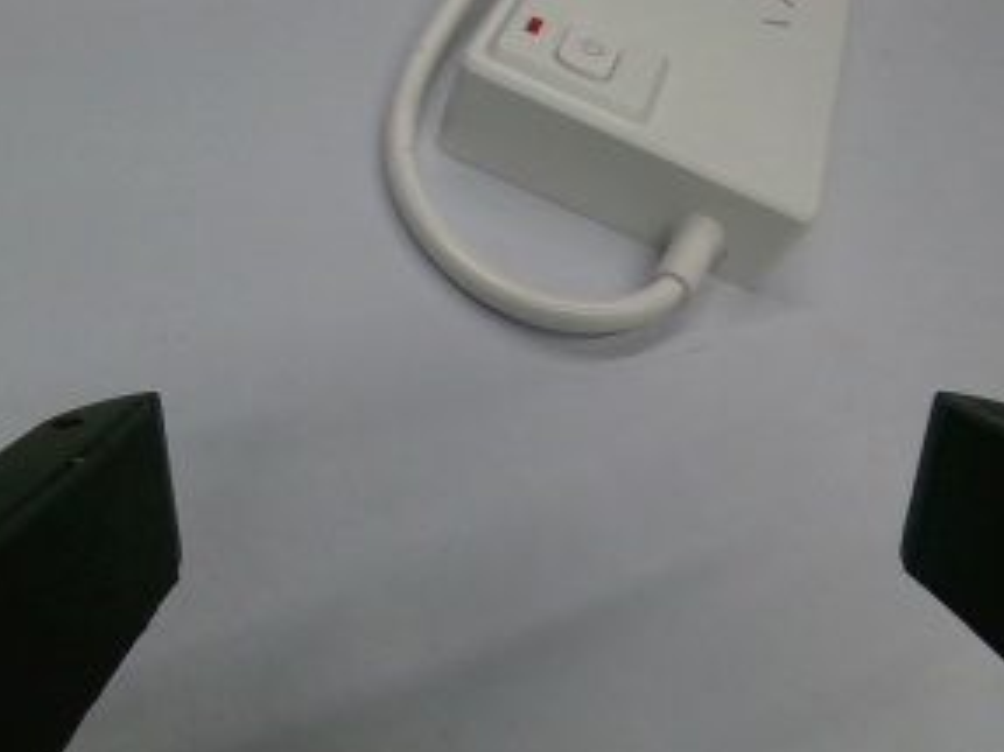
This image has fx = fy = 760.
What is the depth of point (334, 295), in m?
0.154
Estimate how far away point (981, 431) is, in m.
0.082
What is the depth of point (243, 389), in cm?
13.9
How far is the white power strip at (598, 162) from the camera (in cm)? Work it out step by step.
Real size ~ 10.0 cm
Edges: (390, 162), (823, 162)
Size in pixels = 823 - 390 = 433 px
Depth = focal length * real size / size in pixels = 760 * 10.0 / 433 = 17.6 cm
